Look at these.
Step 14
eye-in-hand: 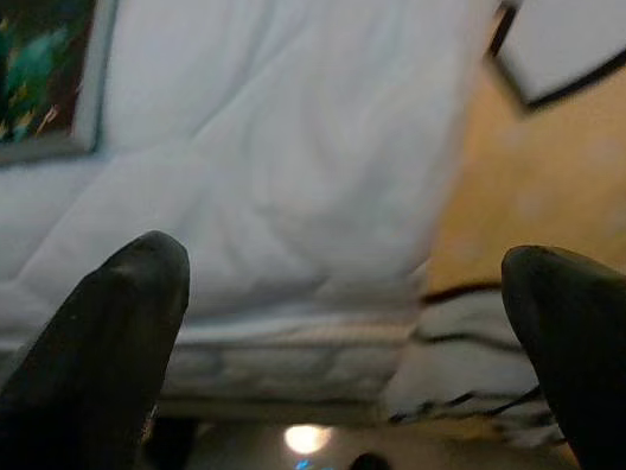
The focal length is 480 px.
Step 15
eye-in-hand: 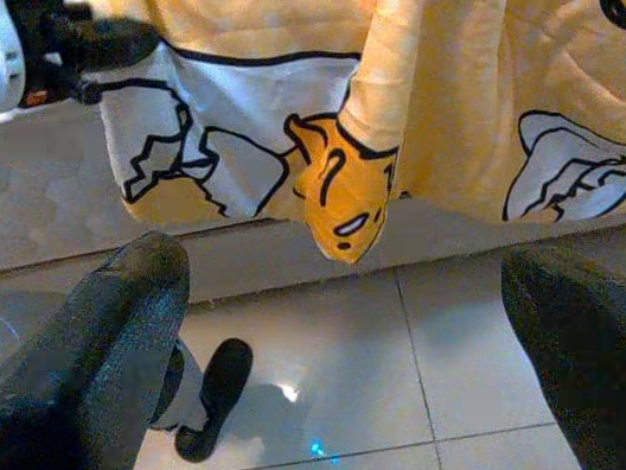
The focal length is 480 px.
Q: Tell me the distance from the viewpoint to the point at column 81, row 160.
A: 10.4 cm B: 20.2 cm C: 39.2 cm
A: C
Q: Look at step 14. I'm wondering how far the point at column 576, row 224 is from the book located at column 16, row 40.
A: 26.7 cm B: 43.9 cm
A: A
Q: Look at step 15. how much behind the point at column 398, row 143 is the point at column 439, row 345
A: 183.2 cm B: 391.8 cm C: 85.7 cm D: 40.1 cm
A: D
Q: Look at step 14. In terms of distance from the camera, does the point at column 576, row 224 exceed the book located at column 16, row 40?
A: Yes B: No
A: B
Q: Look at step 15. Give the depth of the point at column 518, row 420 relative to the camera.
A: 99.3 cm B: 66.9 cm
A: B
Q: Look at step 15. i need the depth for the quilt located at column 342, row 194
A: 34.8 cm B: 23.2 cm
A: A
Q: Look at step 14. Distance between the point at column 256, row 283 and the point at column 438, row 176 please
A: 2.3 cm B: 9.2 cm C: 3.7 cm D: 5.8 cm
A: B
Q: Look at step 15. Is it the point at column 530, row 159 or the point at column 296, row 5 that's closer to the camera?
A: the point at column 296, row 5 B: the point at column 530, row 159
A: A
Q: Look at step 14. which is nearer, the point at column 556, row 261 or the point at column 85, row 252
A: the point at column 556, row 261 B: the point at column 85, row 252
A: A
